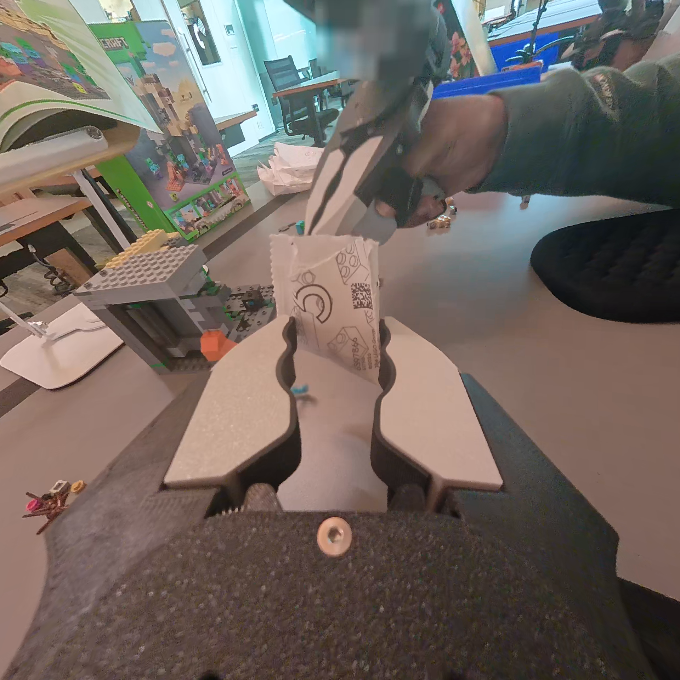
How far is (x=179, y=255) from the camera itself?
21.2 cm

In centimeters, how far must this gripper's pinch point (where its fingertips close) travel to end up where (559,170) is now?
23.9

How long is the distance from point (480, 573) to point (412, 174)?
218 mm

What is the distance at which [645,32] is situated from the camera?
635 mm

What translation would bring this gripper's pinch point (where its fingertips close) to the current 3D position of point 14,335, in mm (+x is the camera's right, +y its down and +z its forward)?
(-441, 3, 244)

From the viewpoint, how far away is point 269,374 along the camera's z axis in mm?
90

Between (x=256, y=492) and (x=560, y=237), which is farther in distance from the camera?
(x=560, y=237)

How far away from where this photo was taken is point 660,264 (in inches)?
8.31

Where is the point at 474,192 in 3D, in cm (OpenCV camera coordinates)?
(12.0, -13.1, 25.4)

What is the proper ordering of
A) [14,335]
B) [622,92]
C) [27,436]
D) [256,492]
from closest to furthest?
[256,492]
[622,92]
[27,436]
[14,335]

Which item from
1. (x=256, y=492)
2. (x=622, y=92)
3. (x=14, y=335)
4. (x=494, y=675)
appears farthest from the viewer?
(x=14, y=335)

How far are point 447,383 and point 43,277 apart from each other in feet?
12.389

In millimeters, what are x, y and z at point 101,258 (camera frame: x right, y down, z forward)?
(-2239, -766, 2678)

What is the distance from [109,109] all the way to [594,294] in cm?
47.5

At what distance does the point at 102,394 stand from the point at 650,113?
0.503 meters

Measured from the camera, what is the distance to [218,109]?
15.371 ft

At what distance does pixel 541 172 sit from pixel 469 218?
133 mm

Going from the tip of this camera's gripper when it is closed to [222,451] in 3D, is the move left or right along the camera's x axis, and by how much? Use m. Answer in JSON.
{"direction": "left", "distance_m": 0.026}

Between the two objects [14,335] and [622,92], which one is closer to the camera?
[622,92]

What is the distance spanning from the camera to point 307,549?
4.7 cm

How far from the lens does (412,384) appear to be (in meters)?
0.088

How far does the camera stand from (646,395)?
0.169 metres

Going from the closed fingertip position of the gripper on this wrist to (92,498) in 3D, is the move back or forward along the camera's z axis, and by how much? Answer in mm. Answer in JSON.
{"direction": "back", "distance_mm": 86}

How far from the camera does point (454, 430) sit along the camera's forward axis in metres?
0.073

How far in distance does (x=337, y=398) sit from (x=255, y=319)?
133 millimetres

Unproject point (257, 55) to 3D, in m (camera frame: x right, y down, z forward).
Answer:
(-1.425, -4.919, 4.937)

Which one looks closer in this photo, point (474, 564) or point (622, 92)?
point (474, 564)
